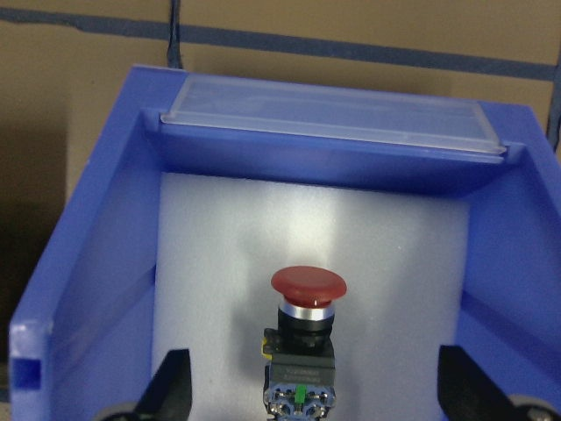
Input: Which vertical adjustment, up or down in the camera picture, aims the jaws straight at the red button? Tell me briefly.
Output: I'd say up.
Input: how much further forward from the jaw tips to the red button
Use meters. Tell me briefly.
Output: About 0.041 m along the axis.
